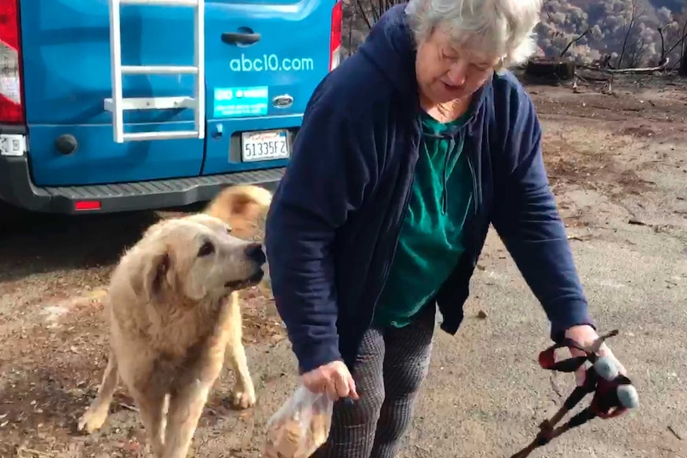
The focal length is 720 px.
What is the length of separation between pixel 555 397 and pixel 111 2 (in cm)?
297

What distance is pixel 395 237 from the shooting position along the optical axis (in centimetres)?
176

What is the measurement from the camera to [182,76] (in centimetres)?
425

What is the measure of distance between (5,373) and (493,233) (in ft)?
12.1

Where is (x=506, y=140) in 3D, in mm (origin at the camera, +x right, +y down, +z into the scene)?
(416, -226, 1834)

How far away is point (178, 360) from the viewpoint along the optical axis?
8.68ft

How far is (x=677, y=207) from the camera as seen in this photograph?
6.34 meters

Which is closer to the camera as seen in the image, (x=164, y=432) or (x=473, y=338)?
(x=164, y=432)

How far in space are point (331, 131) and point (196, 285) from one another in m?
1.15

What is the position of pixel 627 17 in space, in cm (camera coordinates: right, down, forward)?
(726, -540, 1838)

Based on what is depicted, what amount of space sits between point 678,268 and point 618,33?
14440mm

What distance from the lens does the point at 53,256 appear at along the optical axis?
182 inches

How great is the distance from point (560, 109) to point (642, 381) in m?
7.88

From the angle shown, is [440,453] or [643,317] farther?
[643,317]

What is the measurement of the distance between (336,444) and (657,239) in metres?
4.32

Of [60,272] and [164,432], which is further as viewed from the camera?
[60,272]

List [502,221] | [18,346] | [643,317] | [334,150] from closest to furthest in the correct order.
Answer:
[334,150] → [502,221] → [18,346] → [643,317]

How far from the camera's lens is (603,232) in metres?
5.66

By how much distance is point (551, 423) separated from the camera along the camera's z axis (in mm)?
1935

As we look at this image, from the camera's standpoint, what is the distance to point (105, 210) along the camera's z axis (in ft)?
13.6

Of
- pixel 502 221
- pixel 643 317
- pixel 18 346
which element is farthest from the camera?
pixel 643 317

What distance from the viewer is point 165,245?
2559mm

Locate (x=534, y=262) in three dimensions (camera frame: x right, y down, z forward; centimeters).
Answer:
(52, 9, 196)
